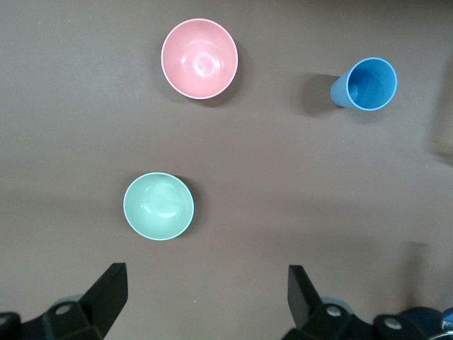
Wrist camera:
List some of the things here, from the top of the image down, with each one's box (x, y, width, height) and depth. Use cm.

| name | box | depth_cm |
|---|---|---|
| pink bowl | [161, 18, 77, 81] | 52.1 |
| blue cup | [331, 57, 66, 53] | 49.4 |
| mint green bowl | [123, 172, 71, 69] | 57.4 |

